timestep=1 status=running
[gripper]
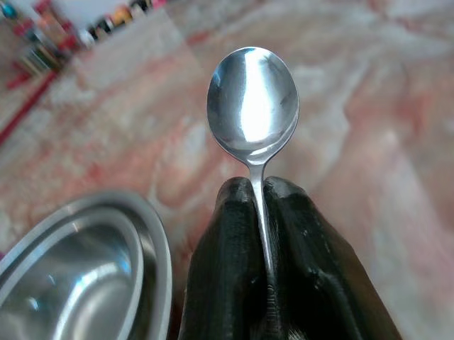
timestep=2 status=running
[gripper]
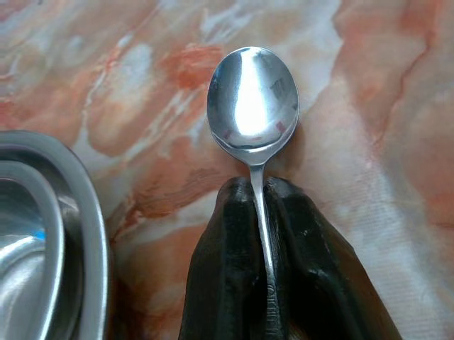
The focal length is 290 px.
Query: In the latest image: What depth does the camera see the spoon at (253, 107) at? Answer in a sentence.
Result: I'd estimate 0.110 metres.
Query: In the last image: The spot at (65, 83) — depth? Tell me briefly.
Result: Roughly 0.233 metres.
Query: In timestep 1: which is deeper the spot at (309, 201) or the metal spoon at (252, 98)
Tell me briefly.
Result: Farther: the metal spoon at (252, 98)
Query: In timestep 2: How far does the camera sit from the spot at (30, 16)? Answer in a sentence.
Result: I'd say 0.347 metres.
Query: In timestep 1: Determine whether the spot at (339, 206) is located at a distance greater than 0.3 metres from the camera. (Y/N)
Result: N
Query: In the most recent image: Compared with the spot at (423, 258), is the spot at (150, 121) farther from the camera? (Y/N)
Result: Y
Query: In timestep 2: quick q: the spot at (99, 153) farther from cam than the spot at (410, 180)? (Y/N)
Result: Y
